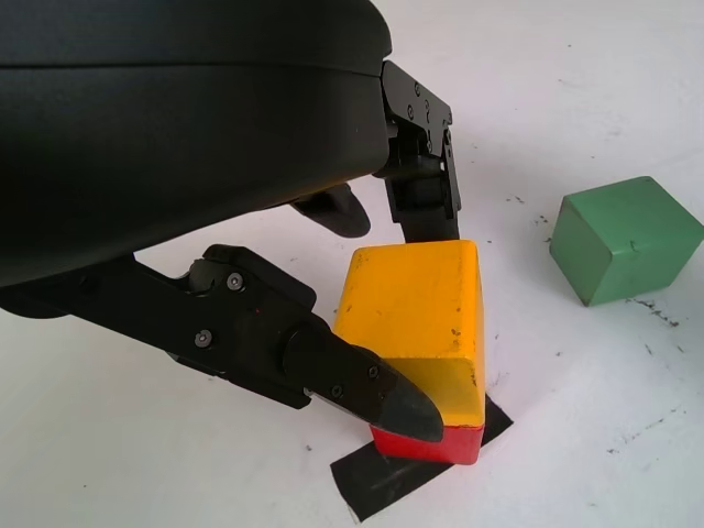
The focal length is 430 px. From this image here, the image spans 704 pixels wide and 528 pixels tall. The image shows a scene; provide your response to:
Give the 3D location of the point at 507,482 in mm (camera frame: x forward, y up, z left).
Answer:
(204, -106, -74)

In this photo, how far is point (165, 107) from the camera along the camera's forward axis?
5.3cm

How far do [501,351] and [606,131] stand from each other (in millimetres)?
209

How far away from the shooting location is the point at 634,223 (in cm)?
21.2

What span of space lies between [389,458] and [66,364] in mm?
220

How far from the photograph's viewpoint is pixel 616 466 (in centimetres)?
20.1

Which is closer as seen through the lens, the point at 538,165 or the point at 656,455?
the point at 656,455

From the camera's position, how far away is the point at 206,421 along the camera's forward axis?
0.808ft

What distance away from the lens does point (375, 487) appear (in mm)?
212

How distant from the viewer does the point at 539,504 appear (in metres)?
0.196

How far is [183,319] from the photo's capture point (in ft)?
0.253

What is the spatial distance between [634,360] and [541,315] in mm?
50

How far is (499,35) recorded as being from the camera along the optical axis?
17.06 inches

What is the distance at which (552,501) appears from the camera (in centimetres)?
19.6

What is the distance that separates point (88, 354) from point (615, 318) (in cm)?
32.9

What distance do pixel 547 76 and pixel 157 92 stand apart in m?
0.414

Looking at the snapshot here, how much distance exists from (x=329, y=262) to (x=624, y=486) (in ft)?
0.665

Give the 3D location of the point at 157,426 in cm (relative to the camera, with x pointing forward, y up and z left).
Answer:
(24.9, -9.6, 11.2)

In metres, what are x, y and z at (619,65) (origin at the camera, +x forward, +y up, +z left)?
(0.379, 0.173, -0.238)
